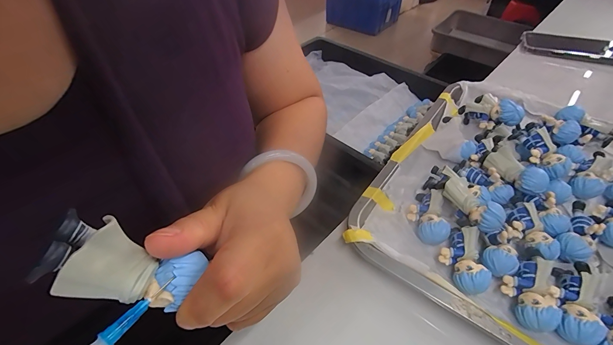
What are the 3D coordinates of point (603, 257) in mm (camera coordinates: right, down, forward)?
(277, 79, 277)

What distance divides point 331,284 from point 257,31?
21.9 centimetres

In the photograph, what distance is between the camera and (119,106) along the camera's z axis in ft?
0.49

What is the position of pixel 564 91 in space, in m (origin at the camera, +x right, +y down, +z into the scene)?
(0.480, -0.150, 0.553)

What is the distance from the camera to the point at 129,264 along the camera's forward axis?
11.7 cm

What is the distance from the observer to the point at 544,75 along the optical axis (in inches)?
22.39

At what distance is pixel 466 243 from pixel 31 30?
0.32 m

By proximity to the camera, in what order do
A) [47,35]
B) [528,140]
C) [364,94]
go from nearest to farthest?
1. [47,35]
2. [528,140]
3. [364,94]

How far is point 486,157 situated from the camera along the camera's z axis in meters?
0.31

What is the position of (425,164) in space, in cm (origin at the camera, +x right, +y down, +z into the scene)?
(14.4, -1.0, 35.9)

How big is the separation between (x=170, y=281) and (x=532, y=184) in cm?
31.6

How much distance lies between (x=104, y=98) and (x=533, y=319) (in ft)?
1.04

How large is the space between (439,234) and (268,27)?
9.01 inches

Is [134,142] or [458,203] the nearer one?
[134,142]

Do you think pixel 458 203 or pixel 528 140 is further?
pixel 528 140

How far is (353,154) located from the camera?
2.074ft

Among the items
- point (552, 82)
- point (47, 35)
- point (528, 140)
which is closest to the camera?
point (47, 35)

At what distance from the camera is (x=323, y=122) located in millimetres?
330

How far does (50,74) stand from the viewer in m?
0.14

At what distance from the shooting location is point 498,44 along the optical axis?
1.49 metres

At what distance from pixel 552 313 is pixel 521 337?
0.100 ft

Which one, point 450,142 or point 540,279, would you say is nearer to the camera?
point 540,279

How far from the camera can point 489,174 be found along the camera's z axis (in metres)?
0.31
